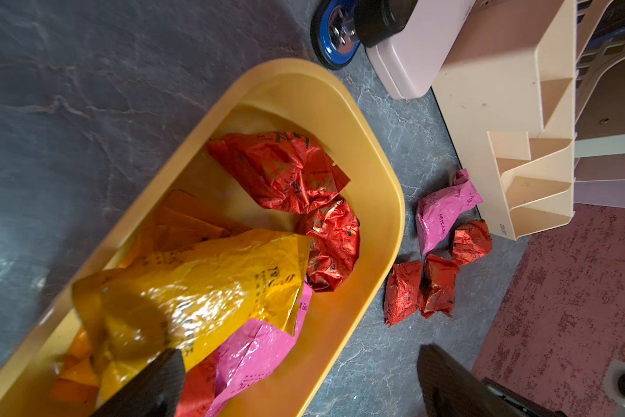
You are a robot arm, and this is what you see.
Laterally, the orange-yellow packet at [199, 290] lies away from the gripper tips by 4.2 centimeters to the left.
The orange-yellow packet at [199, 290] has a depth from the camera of 10.2 centimeters.
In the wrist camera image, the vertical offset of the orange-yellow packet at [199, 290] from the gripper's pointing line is 1.7 centimeters up.
